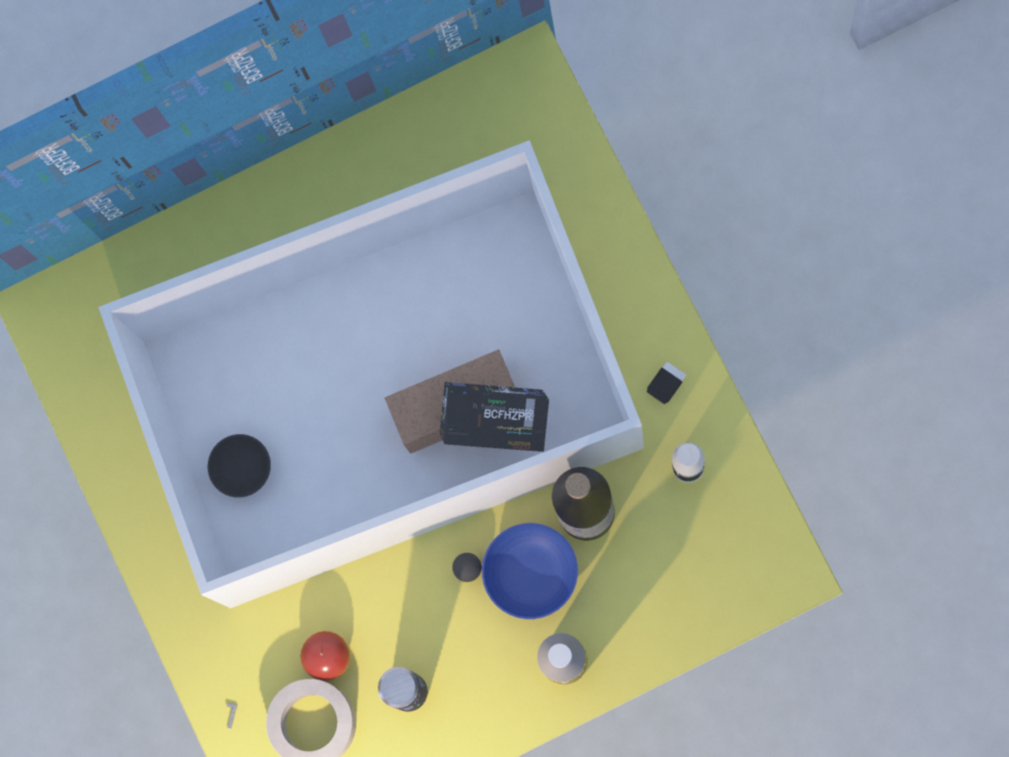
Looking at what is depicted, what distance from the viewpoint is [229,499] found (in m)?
3.59

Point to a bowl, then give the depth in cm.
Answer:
(530, 571), 354.4 cm

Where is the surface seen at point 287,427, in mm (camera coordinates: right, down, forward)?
(-296, 67, 3600)

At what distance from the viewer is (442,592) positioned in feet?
11.65

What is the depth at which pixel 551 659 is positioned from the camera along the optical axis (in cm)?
339.9

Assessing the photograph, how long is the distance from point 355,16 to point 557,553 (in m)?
0.77

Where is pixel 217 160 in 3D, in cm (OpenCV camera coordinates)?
(-38.9, -29.6, 357.1)

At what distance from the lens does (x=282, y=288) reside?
142.94 inches

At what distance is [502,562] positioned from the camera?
3.54 meters

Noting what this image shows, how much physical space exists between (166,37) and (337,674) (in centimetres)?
147.9

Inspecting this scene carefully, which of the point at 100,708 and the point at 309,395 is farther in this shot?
the point at 100,708

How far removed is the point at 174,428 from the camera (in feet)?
11.83

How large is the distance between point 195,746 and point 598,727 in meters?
0.66

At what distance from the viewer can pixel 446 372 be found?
3.51 metres

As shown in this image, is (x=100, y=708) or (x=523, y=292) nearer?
(x=523, y=292)

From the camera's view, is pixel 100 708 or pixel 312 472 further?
pixel 100 708

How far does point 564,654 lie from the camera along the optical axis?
133.82 inches

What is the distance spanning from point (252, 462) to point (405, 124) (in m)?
0.52
